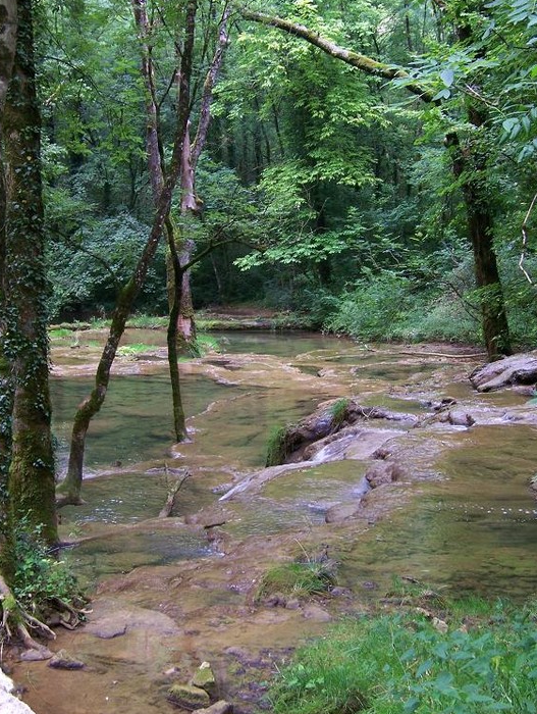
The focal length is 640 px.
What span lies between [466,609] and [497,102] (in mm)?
3374

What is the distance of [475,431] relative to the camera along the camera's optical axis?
9.04 meters

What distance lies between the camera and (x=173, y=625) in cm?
443

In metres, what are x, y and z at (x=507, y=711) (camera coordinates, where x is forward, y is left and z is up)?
(2.52, -0.92, -1.36)

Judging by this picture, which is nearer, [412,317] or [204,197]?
[204,197]

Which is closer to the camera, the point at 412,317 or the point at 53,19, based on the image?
the point at 53,19

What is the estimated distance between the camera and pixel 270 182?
26.6m

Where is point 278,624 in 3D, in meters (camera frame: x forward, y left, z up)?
(4.38, -0.07, -1.81)

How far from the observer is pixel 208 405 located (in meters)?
14.6

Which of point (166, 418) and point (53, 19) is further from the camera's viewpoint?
point (166, 418)

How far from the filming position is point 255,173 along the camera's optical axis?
146 ft

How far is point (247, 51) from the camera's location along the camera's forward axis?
27.7m

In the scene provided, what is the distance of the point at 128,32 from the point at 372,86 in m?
28.8

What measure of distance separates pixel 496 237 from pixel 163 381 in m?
9.42

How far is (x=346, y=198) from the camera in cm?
3390

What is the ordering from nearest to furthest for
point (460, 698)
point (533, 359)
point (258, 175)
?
point (460, 698) → point (533, 359) → point (258, 175)

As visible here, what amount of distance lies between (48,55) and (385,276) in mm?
7613

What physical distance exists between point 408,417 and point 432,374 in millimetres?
5067

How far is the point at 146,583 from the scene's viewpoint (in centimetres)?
541

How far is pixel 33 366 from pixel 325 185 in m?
28.3

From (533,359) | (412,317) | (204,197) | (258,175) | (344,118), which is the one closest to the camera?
(533,359)

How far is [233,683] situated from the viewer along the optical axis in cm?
368

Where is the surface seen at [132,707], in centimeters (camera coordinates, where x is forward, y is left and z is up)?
(341, 71, -184)
